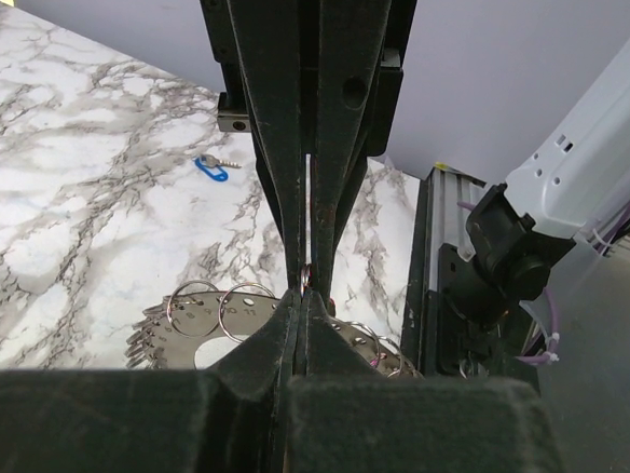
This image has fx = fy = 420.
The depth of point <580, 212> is 34 cm.
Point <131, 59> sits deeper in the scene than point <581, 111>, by 33 cm.
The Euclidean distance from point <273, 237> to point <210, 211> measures 7 cm.
